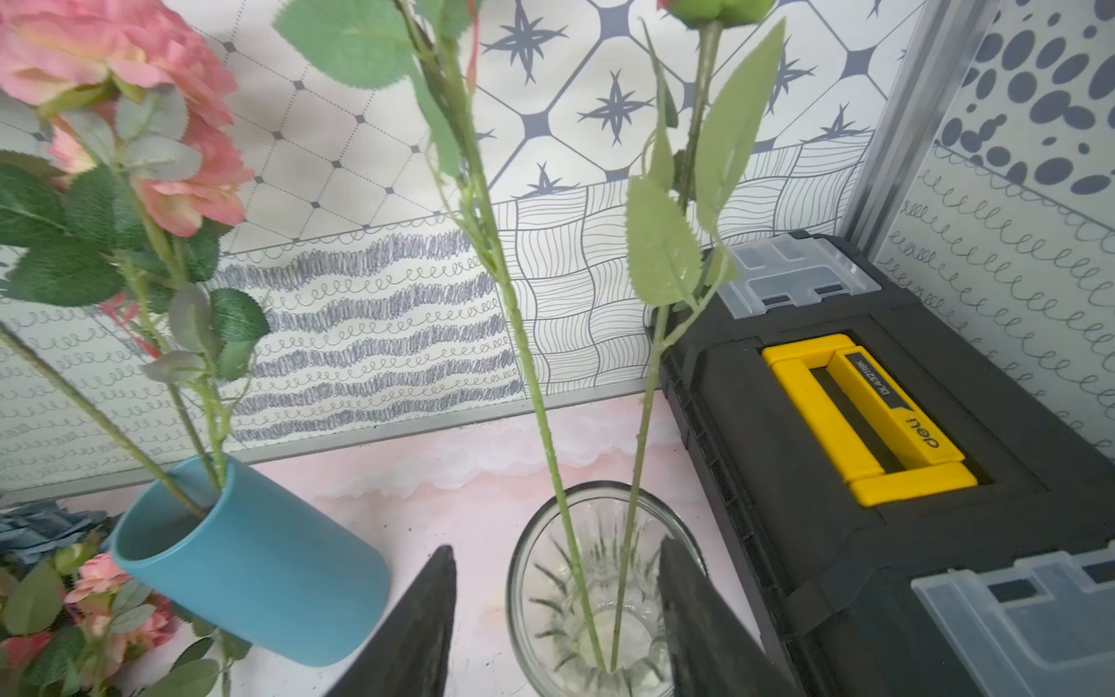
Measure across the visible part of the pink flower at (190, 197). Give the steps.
True size ≈ 5.1 cm
Endpoints: (163, 227), (235, 148)
Size in pixels = √((235 - 163)² + (227 - 148)²) = 107 px
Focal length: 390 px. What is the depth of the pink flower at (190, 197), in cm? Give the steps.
Depth = focal length · true size / size in pixels = 390 · 5.1 / 107 = 18.6 cm
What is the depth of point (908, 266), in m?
0.387
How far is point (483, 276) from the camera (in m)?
0.419
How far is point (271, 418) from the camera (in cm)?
53.0
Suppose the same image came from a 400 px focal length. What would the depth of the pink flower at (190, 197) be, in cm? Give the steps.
Depth = focal length · true size / size in pixels = 400 · 5.1 / 107 = 19.1 cm
